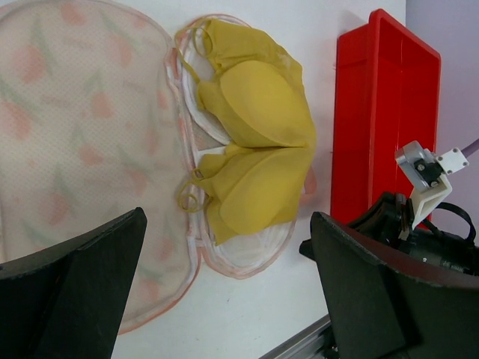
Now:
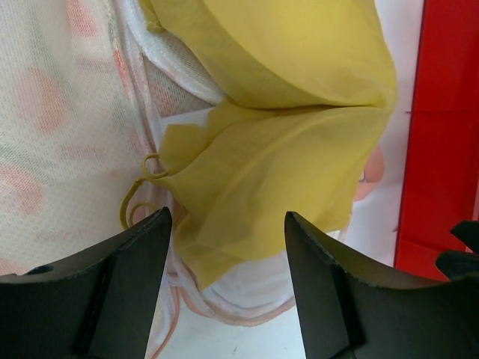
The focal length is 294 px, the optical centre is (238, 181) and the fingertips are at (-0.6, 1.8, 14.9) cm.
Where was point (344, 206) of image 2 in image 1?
[293, 205]
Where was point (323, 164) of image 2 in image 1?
[280, 176]
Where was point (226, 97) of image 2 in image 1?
[232, 141]
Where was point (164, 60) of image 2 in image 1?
[203, 122]
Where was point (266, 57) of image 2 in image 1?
[254, 124]
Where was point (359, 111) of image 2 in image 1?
[296, 150]
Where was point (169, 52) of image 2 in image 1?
[206, 119]
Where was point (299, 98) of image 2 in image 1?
[267, 142]
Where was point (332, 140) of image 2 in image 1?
[284, 165]
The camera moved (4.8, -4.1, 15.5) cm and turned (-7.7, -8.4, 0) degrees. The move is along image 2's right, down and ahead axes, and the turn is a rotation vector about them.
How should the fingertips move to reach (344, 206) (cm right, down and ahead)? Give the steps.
Match in image 1: (293, 205)
Lens distortion: small
Without the rotation = (293, 205) rotated by (7.7, 8.4, 0) degrees = (339, 166)
Disparity in y = 166 − 206 = -40 px
Pixels from centre = 166 − 181 = -15 px
Depth = (focal length × move down − pixels from centre × move ahead) / disparity = (294 × (-4.1) − (-15) × 15.5) / (-40) = (-1205.4 − (-232.5)) / (-40) = -972.9 / (-40) = 24.3 cm
Right of the camera = (x − centre x) × depth / focal length = (344 − 238) × 24.3 / 294 = 8.8 cm
Down from the camera = (y − centre y) × depth / focal length = (206 − 181) × 24.3 / 294 = 2.1 cm
Offset = (right, down, depth) − fingertips = (8.8, 2.1, 24.3) − (-0.6, 1.8, 14.9) = (9.4, 0.3, 9.4) cm
If I closed now, would that point be between the fingertips? no
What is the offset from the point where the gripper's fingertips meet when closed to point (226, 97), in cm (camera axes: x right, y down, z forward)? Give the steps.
Match in image 1: (232, 141)
Lens distortion: small
Without the rotation = (232, 141) rotated by (7.7, 8.4, 0) degrees = (276, 99)
Disparity in x = 276 − 226 = 50 px
Pixels from centre = 276 − 238 = 38 px
Depth = (focal length × move right − pixels from centre × move ahead) / disparity = (294 × 4.8 − 38 × 15.5) / 50 = (1411.2 − 589) / 50 = 822.2 / 50 = 16.4 cm
Right of the camera = (x − centre x) × depth / focal length = (226 − 238) × 16.4 / 294 = -0.7 cm
Down from the camera = (y − centre y) × depth / focal length = (97 − 181) × 16.4 / 294 = -4.7 cm
Offset = (right, down, depth) − fingertips = (-0.7, -4.7, 16.4) − (-0.6, 1.8, 14.9) = (-0.1, -6.5, 1.5) cm
If I closed now, would that point be between the fingertips? no
